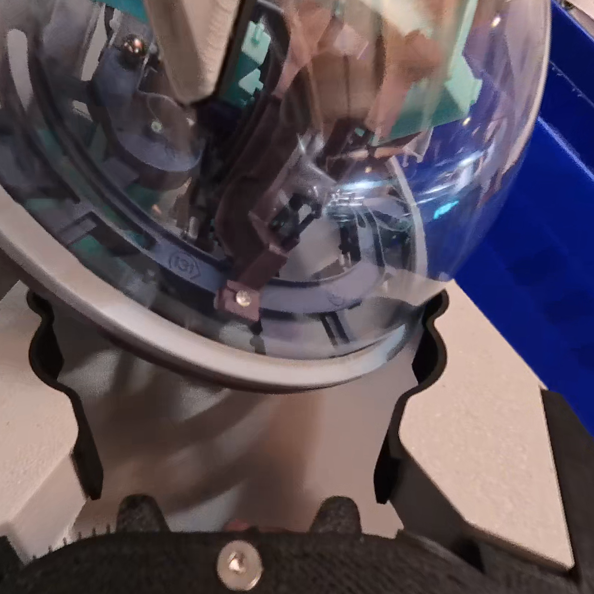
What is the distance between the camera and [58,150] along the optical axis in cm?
6.4

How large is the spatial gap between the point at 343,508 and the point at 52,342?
0.254 ft

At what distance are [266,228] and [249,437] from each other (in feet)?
0.374

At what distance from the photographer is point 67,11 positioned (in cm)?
6.1

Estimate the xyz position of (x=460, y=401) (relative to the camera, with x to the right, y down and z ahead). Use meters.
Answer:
(0.031, 0.021, 0.083)

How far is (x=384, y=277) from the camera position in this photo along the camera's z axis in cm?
9.0

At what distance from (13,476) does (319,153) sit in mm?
76

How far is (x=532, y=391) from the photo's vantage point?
3.48 inches

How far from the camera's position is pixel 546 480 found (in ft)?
0.232

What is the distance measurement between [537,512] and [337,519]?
0.031 meters

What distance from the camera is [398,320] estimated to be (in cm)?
10.2

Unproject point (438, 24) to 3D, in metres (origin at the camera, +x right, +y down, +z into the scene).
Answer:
(0.023, -0.046, 0.070)

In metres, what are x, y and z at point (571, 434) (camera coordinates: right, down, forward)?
(0.048, 0.025, 0.080)

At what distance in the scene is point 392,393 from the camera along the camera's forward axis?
211mm

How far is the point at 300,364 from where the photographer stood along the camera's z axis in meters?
0.086

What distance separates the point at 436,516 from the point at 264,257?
2.05 inches

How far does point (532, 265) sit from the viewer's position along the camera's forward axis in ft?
0.680
